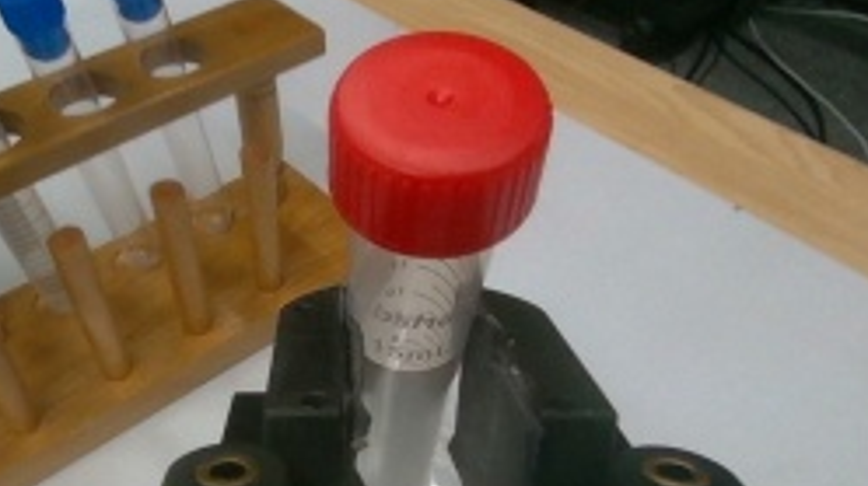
1. From where this photo was taken, how far away is the red cap at (442, 117) in millimetres?
The range from the camera to the red cap at (442, 117) is 57 mm.
2. How wide is the red cap at (442, 117) from the gripper's point of view in millimetres?
Measured across, the red cap at (442, 117) comes to 16 mm.
